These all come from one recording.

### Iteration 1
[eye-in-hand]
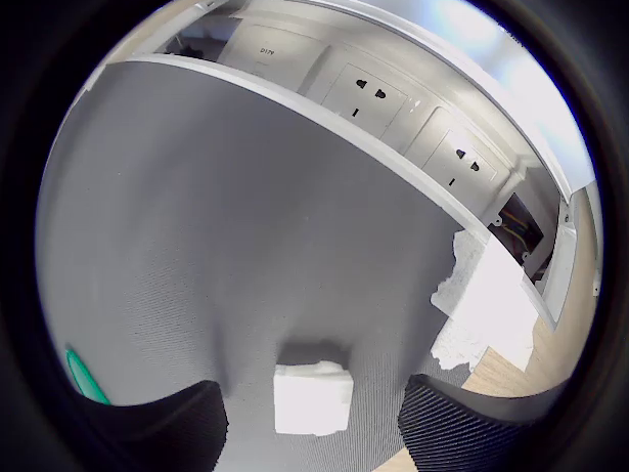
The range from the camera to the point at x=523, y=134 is 112mm.

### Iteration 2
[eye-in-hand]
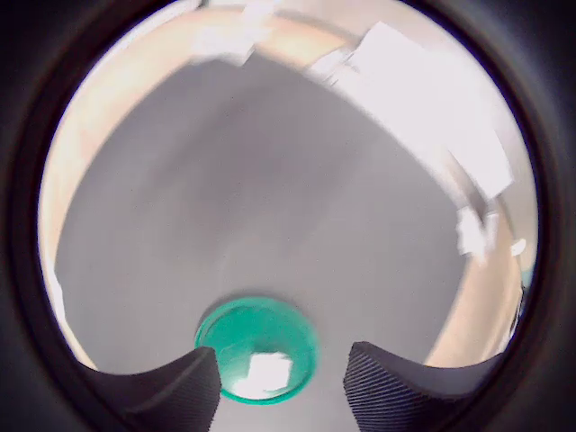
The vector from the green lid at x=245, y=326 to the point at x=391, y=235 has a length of 128mm.
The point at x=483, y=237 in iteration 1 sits 89mm from the camera.
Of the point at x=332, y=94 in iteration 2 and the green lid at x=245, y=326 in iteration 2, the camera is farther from the point at x=332, y=94 in iteration 2.
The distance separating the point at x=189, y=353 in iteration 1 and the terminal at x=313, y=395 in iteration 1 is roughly 44mm.
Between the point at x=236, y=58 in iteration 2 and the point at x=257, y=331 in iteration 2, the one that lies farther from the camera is the point at x=236, y=58 in iteration 2.
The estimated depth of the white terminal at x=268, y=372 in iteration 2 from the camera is 144mm.
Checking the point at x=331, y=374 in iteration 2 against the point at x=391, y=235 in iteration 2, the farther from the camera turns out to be the point at x=391, y=235 in iteration 2.
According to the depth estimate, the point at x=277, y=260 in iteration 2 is 167mm from the camera.
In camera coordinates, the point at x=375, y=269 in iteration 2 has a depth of 180mm.
